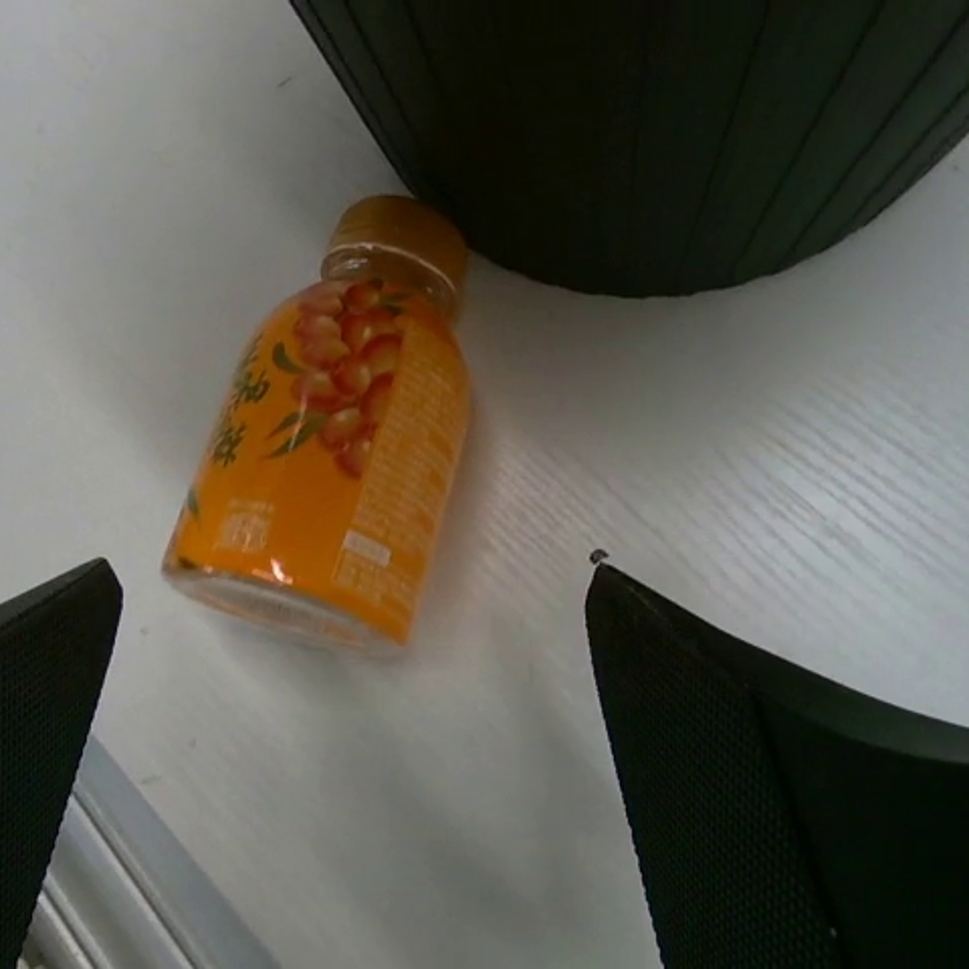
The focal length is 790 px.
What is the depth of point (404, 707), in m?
0.23
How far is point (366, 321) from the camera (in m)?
0.19
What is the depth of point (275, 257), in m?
0.26
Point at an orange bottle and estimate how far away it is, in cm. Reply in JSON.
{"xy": [332, 465], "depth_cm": 17.5}
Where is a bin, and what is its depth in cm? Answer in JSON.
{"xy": [665, 122], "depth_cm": 13.8}
